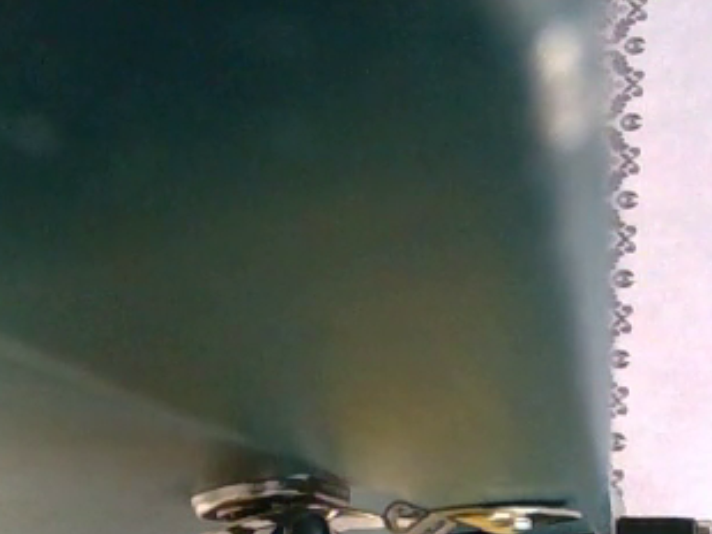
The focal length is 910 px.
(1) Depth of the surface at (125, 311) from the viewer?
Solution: 2.2 inches
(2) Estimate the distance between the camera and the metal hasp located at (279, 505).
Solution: 3.7 inches
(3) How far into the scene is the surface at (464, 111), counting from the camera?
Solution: 1.7 inches
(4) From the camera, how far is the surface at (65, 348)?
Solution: 2.4 inches
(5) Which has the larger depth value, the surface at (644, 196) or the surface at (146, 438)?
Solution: the surface at (644, 196)
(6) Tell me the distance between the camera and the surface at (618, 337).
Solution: 26.5 inches
